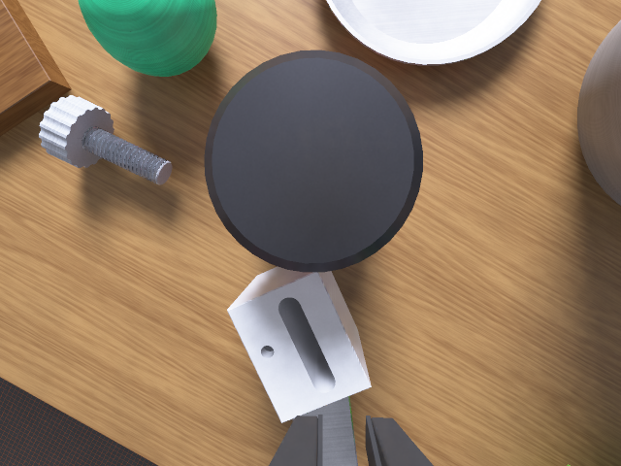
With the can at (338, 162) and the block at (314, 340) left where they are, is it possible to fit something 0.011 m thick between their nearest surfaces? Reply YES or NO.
NO.
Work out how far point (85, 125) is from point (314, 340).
0.181 m.
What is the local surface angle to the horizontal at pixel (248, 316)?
0 deg.
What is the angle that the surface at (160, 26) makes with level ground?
50 deg.
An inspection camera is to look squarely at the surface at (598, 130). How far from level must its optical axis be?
11 deg.
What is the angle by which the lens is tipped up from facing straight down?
6 deg.
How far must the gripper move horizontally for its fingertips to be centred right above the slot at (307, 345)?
0.014 m.
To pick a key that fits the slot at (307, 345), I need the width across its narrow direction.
0.011 m.
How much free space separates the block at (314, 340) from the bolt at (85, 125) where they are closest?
0.080 m.
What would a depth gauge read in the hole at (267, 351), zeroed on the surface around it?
0.007 m.
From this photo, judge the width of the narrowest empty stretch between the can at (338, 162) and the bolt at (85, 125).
0.052 m.
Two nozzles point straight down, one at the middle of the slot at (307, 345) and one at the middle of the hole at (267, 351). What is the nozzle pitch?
0.019 m.
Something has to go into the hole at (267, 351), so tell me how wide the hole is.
0.006 m.
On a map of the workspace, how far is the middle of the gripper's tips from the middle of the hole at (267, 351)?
0.033 m.
